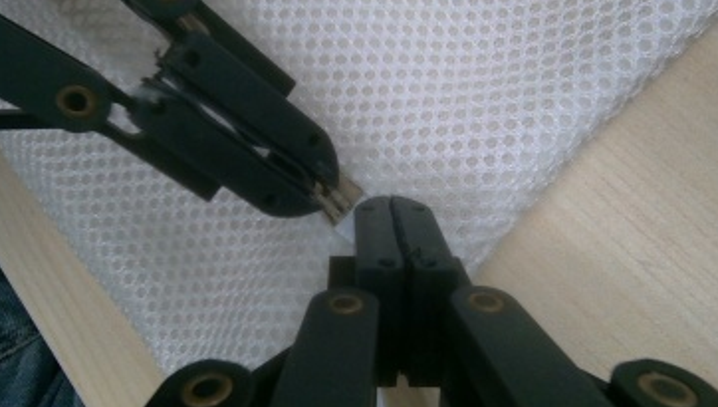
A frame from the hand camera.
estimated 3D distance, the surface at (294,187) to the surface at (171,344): 5.1 centimeters
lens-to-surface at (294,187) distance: 10.5 centimeters
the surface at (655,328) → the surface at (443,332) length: 6.3 centimeters
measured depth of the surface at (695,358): 9.9 centimeters
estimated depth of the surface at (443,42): 11.7 centimeters
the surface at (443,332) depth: 7.1 centimeters
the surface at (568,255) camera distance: 10.6 centimeters
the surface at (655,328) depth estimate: 10.1 centimeters
